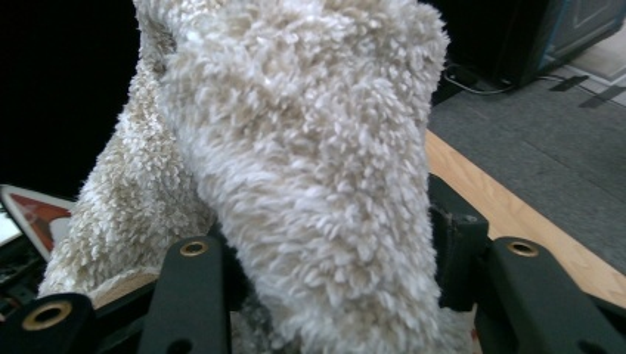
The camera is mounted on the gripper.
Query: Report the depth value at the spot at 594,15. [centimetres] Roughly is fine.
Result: 130 centimetres
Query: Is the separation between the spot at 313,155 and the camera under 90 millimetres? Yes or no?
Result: Yes
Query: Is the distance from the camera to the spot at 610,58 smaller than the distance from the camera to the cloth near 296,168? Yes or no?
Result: No
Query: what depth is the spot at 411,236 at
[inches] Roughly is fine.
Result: 3 inches
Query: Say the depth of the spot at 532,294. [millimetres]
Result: 57 millimetres
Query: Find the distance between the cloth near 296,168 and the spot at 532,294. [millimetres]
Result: 50 millimetres
